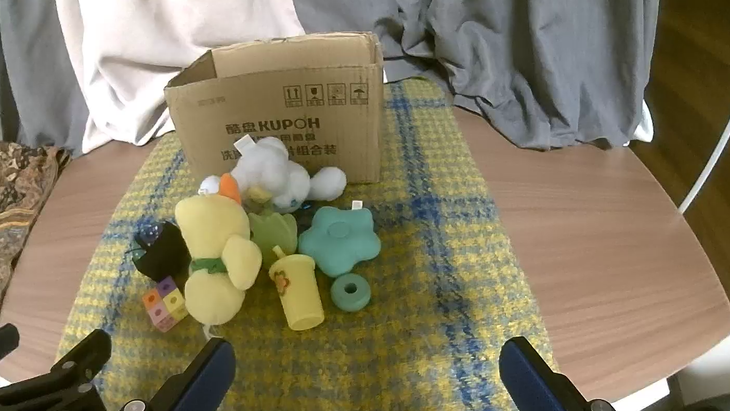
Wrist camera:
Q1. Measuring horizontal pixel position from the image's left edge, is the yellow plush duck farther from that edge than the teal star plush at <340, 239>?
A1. No

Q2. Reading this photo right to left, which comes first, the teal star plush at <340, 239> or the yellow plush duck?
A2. The teal star plush

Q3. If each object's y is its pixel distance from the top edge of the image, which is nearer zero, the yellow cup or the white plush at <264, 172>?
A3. The white plush

